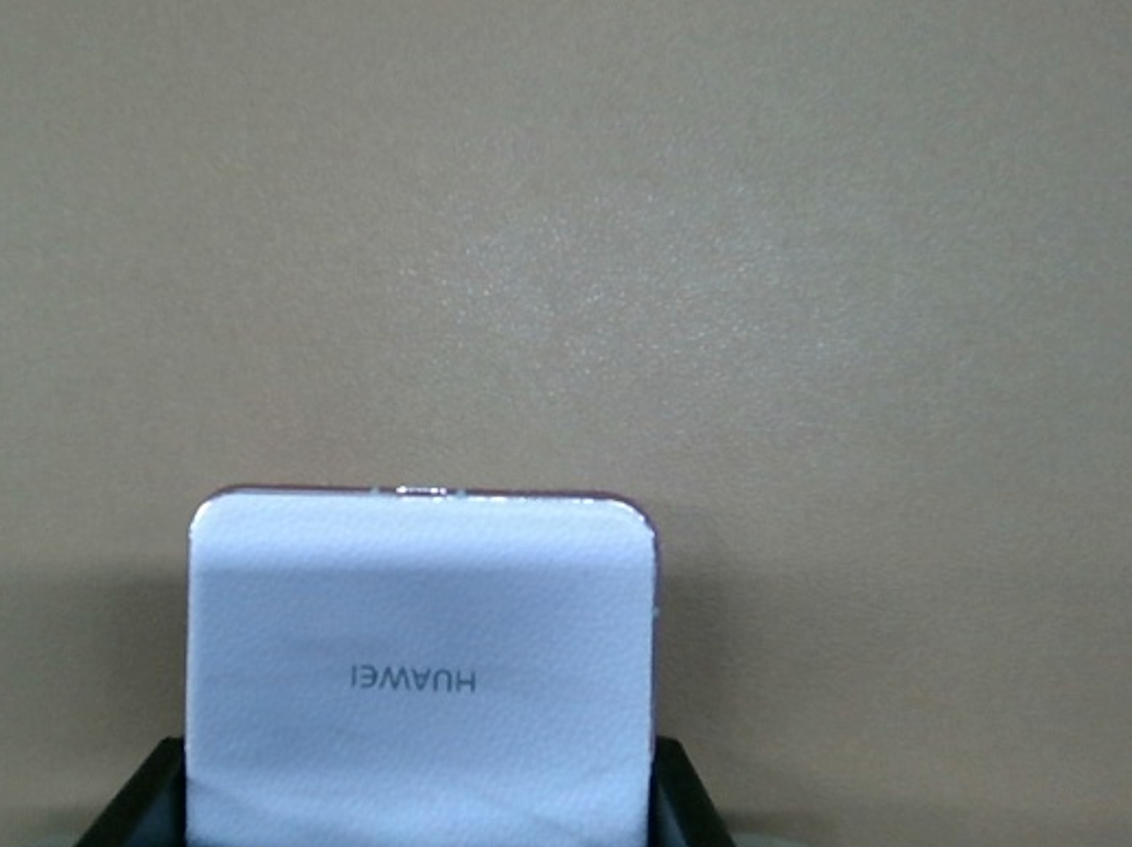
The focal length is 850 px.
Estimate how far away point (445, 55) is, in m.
0.150
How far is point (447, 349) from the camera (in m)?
0.149
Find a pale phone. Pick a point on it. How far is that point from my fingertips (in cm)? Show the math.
Where the fingertips would meet: pixel (420, 768), depth: about 16.4 cm
Pale phone: pixel (419, 732), depth: about 12.8 cm
Ahead = object depth - fingertip depth = 12.8 - 16.4 = -3.6 cm
Right of the fingertips: about 0.2 cm
Down from the fingertips: about -1.9 cm
Total distance = sqrt(ahead^2 + right^2 + down^2) = sqrt((-3.6)^2 + 0.2^2 + (-1.9)^2) = 4.1 cm
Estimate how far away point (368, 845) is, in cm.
12.9
